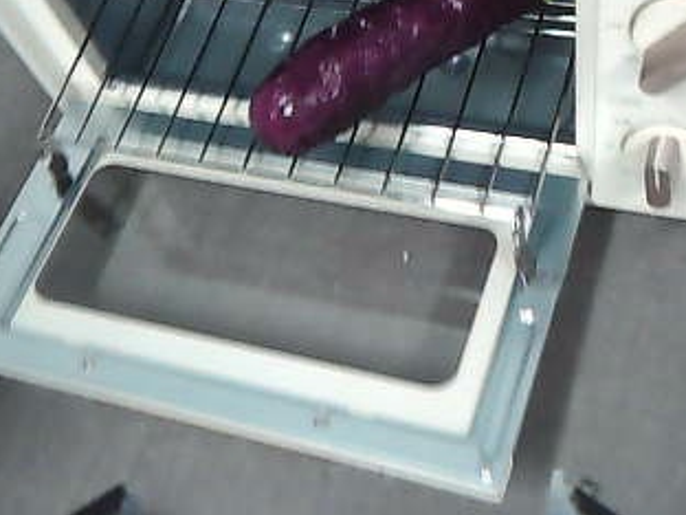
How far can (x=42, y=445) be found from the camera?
0.505 metres

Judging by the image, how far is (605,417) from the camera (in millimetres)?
454

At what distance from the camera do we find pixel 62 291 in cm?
54.7

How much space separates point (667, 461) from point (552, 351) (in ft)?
0.242

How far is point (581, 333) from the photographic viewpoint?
477 millimetres

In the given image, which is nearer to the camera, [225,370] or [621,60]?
[621,60]

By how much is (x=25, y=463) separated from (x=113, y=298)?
3.87 inches

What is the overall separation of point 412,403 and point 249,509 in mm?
100

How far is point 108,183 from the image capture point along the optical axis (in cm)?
57.8

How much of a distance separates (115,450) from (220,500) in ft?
0.211

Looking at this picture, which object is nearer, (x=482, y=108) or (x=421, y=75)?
(x=421, y=75)

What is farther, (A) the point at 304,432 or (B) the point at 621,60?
(A) the point at 304,432

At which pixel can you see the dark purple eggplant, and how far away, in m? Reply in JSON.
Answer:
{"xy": [394, 49], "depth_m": 0.432}

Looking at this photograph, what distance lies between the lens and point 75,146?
0.549m

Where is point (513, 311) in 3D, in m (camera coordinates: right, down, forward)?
(0.077, 0.024, 0.445)

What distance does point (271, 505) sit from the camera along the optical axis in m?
0.465

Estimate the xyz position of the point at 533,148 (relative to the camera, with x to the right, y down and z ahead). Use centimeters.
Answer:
(8.8, -5.0, 46.1)

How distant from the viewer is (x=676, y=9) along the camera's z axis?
1.153ft
